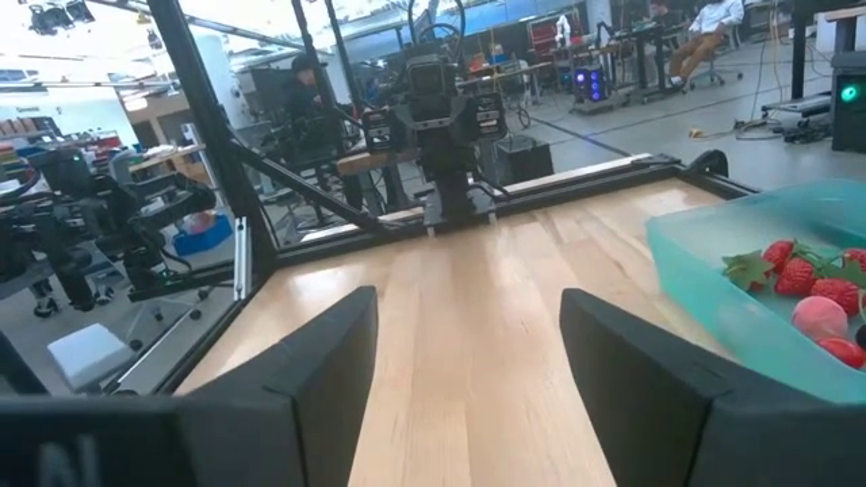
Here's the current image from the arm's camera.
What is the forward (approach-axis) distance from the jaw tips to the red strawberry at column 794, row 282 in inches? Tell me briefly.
9.3 inches along the approach axis.
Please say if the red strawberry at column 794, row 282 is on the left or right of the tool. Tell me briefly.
Going by the photo, right.
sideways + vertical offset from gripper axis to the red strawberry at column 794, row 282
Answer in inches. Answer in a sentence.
It's 11.5 inches to the right and 4.0 inches down in the gripper's frame.
